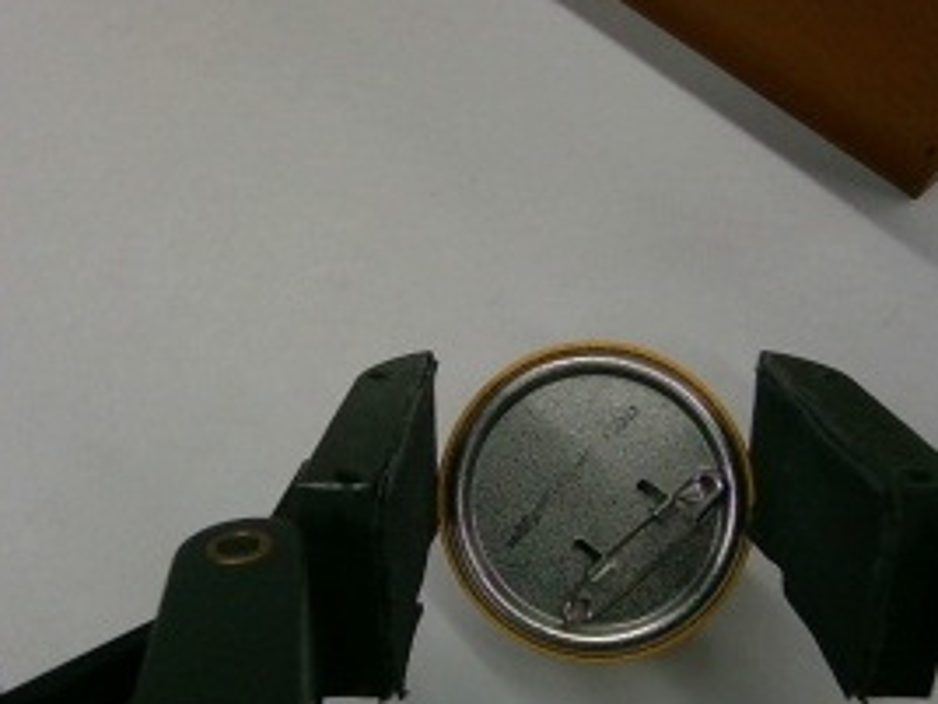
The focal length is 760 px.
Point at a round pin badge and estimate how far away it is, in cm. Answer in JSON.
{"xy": [593, 499], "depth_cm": 9.1}
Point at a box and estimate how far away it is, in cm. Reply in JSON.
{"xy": [869, 47], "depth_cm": 13.9}
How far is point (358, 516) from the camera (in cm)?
6.8
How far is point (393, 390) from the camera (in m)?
0.089
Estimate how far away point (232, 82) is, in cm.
18.0
